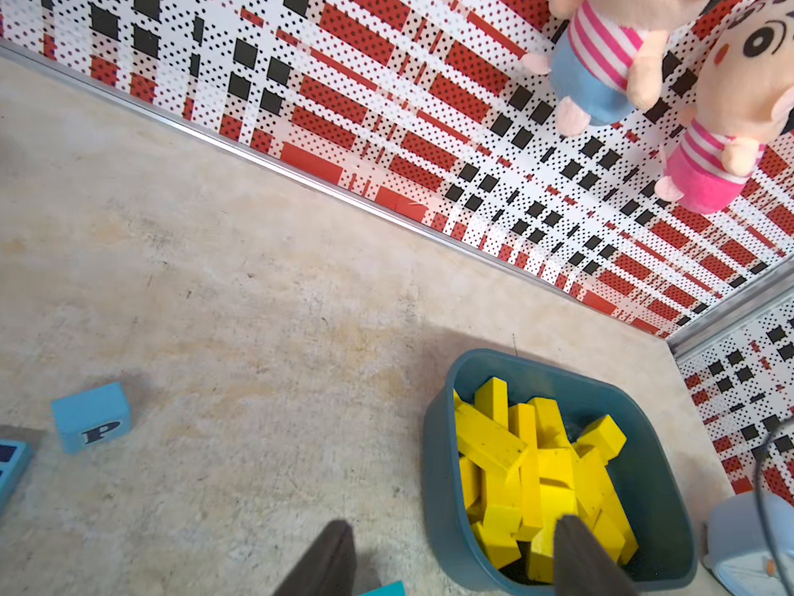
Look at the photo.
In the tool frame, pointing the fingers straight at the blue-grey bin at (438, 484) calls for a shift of 0.9 centimeters to the left and 13.6 centimeters down.
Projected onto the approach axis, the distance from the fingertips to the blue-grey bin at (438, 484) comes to 13.3 centimeters.
